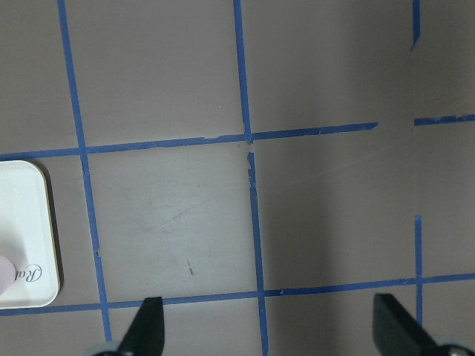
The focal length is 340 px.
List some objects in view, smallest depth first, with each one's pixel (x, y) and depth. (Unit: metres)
pale pink round object: [7, 271]; 0.503 m
white rectangular tray: [27, 236]; 0.513 m

